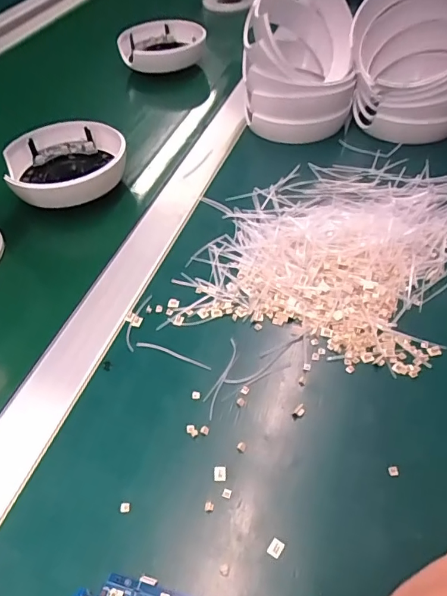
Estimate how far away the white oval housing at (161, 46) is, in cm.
61.9
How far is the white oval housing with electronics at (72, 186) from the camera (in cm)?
44.0
